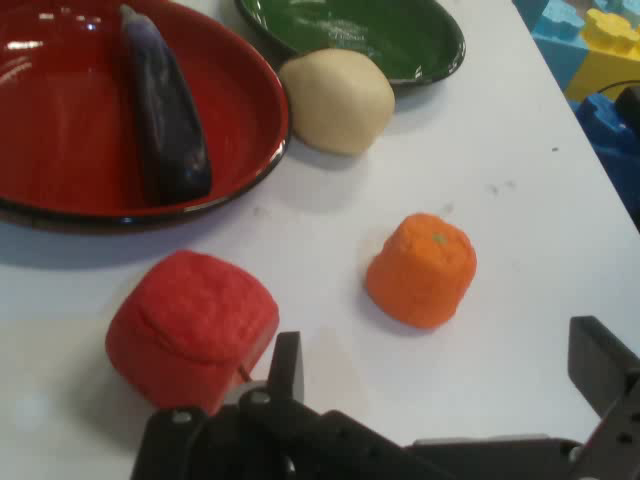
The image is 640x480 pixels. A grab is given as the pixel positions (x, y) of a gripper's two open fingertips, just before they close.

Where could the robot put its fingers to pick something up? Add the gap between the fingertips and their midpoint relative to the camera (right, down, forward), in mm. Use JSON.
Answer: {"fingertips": [[366, 243], [473, 313]], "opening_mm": 78, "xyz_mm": [61, 24, 377]}

